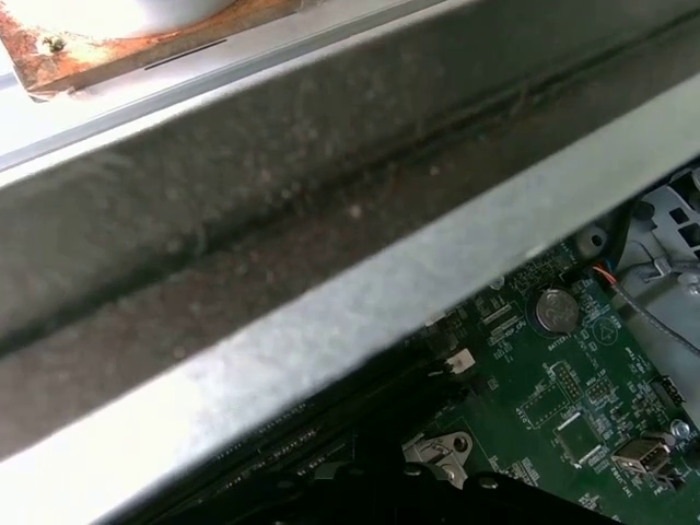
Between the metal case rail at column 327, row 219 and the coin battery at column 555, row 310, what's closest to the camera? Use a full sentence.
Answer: In the depth comparison of the metal case rail at column 327, row 219 and the coin battery at column 555, row 310, the closer one is the metal case rail.
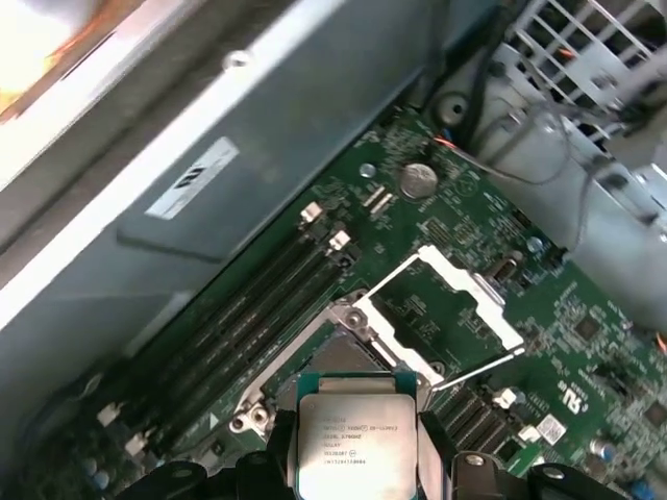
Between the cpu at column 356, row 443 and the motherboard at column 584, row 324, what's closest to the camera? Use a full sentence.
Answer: In the depth comparison of the cpu at column 356, row 443 and the motherboard at column 584, row 324, the closer one is the cpu.
